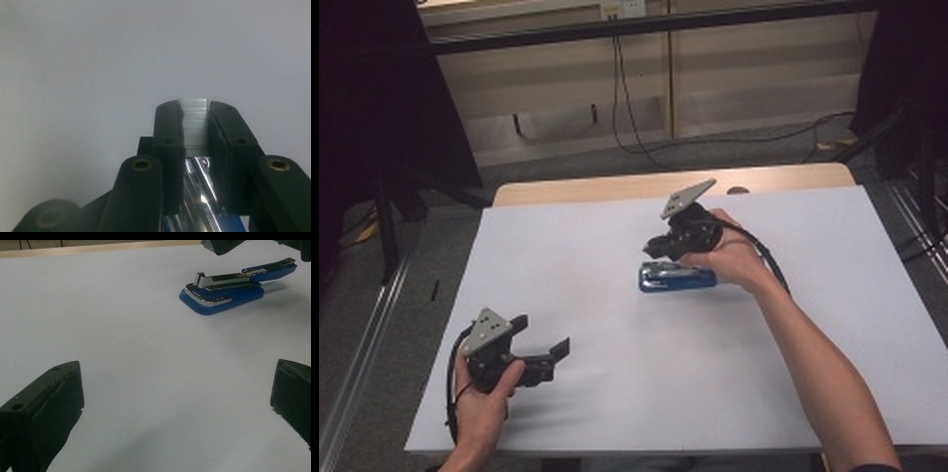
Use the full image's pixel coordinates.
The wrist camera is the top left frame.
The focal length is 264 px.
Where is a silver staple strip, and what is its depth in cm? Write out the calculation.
Location: (192, 121)
Edges: (193, 99), (193, 156)
Span in pixels = 156 − 99 = 57 px
True span ≈ 2.3 cm
Distance = focal length × true span / span in pixels = 264 × 2.3 / 57 = 10.7 cm
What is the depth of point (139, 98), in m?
0.201
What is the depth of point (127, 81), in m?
0.209
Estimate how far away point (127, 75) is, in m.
0.213
